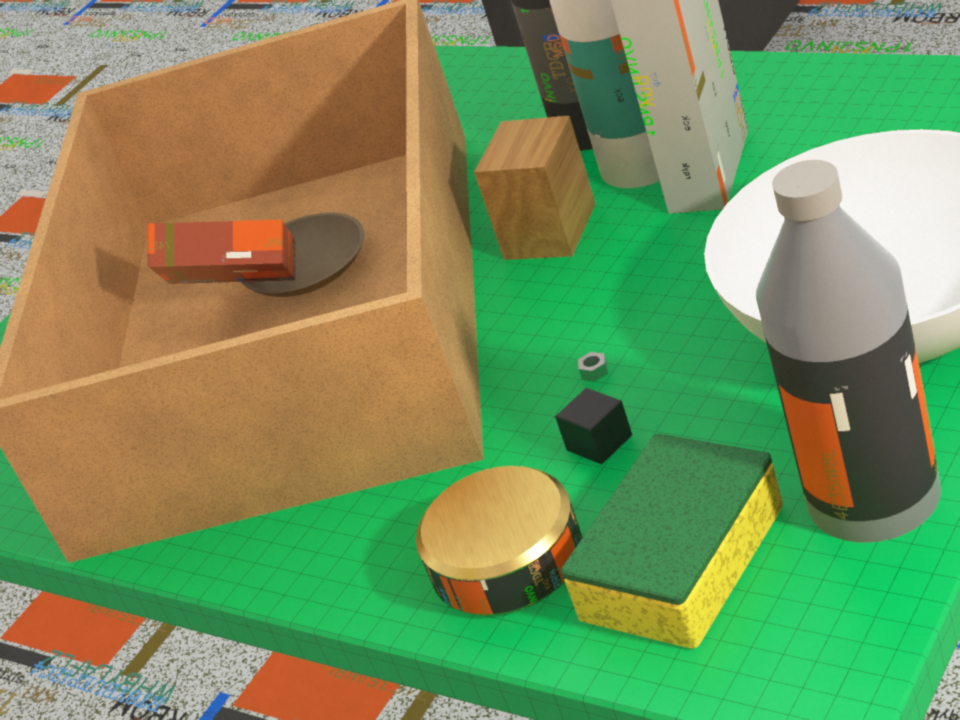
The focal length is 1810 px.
### Work out how far the nut at x=593, y=366 is from the camera's viewpoint. In cm, please. Roughly is fine. Write numbers in words.
one hundred eight centimetres

### Work out how far the cube at x=594, y=425 is from the camera's viewpoint. In cm, please. Roughly is fine. Write numbers in words.
one hundred centimetres

### Work out how far the sponge at x=673, y=539 is from the camera's viewpoint. In cm, please. Roughly is fine. Write numbers in words.
ninety centimetres

### Work out how far the can at x=498, y=540 is from the camera's viewpoint. In cm, please. Roughly is fine. Write numbers in words.
ninety-four centimetres

### Work out how far the spot at pixel x=149, y=439 is from the camera's viewpoint. In cm, please. Roughly is fine. Write numbers in words.
one hundred three centimetres

### Work out how far the spot at pixel x=180, y=119 is from the camera's viewpoint. In cm, please. Roughly is fine. Write numbers in words.
one hundred thirty-three centimetres

### From this vantage point, how far off is the spot at pixel x=88, y=446? In cm, please. Roughly is fine. Write numbers in words.
one hundred four centimetres

